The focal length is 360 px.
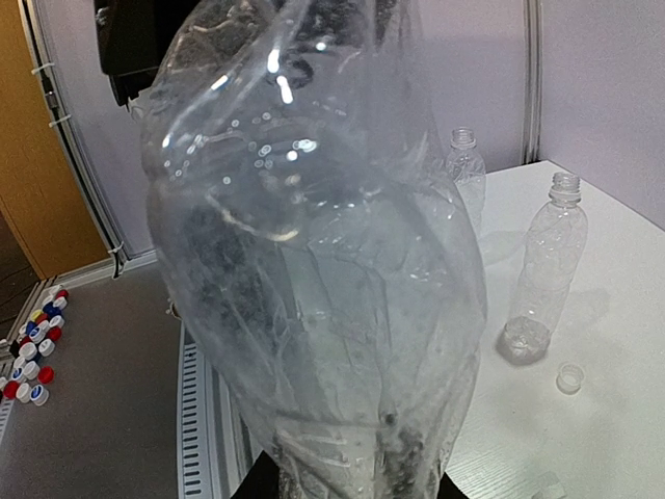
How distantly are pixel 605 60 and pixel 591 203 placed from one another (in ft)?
0.955

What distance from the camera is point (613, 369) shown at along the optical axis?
0.982 ft

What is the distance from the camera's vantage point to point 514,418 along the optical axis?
0.298 meters

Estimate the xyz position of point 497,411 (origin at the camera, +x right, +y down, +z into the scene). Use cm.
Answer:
(17.6, 16.4, 31.1)

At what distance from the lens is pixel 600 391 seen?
0.938 ft

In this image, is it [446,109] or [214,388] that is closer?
[214,388]

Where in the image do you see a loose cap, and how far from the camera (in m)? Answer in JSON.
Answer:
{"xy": [568, 377], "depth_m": 0.305}

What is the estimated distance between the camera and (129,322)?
52.4 centimetres

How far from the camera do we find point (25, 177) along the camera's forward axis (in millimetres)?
969

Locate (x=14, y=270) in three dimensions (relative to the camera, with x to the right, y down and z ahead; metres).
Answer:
(-2.742, 0.181, 2.327)

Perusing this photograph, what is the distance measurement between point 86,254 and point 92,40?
3.170 feet

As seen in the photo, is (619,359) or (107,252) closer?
(619,359)

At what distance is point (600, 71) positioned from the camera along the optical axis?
50.4 cm

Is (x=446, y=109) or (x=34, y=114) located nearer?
(x=446, y=109)

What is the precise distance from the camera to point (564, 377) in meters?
0.307

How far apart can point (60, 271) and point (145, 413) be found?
1.183 m

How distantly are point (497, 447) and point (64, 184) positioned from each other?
138.5 centimetres

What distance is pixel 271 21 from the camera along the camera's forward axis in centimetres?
8.9
